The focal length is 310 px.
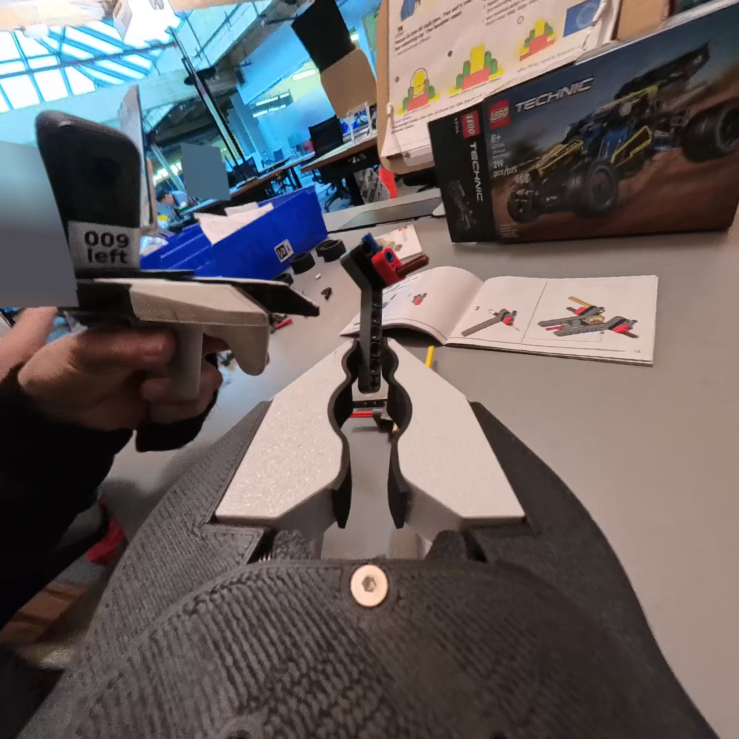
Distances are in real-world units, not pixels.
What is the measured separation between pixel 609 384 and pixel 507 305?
0.11 meters

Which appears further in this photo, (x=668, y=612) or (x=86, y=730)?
(x=668, y=612)

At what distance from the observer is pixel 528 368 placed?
8.68 inches

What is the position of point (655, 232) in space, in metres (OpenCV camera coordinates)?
(0.259, -0.124, 0.281)

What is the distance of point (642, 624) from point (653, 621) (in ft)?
0.34

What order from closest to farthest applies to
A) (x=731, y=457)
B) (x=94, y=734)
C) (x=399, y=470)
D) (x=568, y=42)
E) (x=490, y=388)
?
(x=94, y=734)
(x=399, y=470)
(x=731, y=457)
(x=490, y=388)
(x=568, y=42)

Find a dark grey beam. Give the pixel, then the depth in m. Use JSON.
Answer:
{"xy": [370, 340], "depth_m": 0.140}

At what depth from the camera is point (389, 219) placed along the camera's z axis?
0.62m

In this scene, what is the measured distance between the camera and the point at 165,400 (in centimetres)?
19.8

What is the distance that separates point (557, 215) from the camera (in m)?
0.32

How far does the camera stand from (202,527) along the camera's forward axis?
6.1 cm

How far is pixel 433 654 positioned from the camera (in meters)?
0.04

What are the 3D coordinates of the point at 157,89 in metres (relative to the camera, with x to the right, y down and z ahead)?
(-3.349, -4.427, 4.909)

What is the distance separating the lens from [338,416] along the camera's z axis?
3.95 inches

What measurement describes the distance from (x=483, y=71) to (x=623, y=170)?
0.788 ft

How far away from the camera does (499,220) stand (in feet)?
1.18

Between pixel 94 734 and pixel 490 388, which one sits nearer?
pixel 94 734
